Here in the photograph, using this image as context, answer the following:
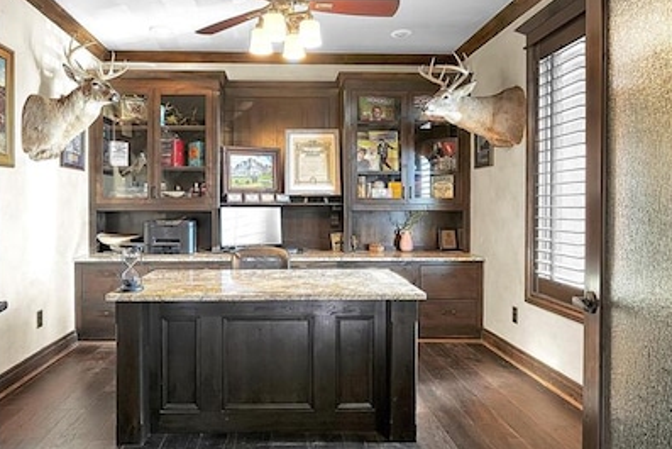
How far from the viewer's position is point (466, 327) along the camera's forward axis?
4.99 m

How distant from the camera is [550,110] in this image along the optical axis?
12.7ft

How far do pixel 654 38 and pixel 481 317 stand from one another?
3.91 meters

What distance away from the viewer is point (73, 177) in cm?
448

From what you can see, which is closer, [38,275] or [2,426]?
[2,426]

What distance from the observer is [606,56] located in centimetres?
160

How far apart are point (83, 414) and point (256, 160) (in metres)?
2.88

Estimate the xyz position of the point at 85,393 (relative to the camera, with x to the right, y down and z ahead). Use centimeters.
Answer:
(-167, 113, 339)

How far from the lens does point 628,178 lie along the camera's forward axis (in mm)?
1472

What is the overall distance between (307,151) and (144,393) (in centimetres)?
311

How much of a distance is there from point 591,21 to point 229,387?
2333 millimetres

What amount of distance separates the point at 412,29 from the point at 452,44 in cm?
64

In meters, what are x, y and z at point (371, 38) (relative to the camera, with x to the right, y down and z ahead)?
(0.31, -1.69, 4.80)

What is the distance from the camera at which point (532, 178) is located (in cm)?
407

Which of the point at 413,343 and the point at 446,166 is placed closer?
the point at 413,343

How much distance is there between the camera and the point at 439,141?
5.27 metres

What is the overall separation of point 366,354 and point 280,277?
65 cm

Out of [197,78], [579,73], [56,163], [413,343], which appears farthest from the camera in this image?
[197,78]

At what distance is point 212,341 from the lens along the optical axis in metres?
2.78

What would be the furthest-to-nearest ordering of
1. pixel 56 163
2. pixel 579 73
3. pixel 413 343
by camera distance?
1. pixel 56 163
2. pixel 579 73
3. pixel 413 343

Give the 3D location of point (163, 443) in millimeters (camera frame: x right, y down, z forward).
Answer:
(-914, 1148, 2717)

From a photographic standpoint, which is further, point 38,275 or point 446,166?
point 446,166

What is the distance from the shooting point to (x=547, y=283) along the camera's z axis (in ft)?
12.9
